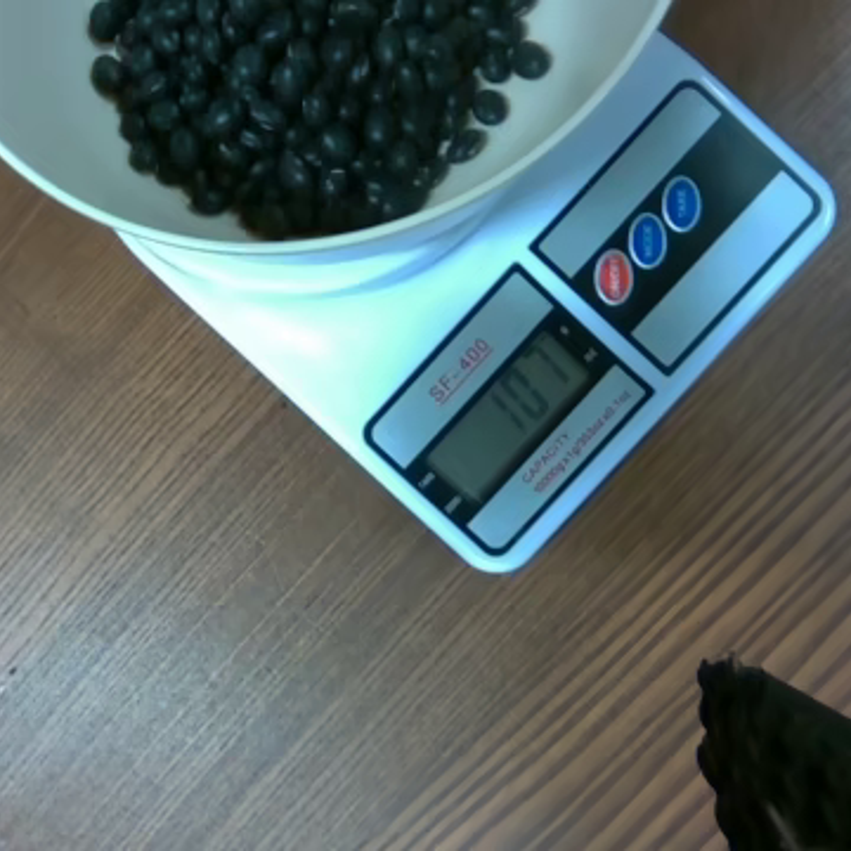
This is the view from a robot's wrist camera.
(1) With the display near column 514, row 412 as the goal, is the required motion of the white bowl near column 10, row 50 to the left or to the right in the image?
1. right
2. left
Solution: 1. right
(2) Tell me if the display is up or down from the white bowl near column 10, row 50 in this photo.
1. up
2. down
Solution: 2. down
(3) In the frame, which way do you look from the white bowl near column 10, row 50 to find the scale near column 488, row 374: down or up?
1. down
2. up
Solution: 1. down
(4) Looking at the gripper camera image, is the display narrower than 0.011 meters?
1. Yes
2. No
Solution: 2. No
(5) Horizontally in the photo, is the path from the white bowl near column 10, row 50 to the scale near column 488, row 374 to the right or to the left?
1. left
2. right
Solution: 2. right
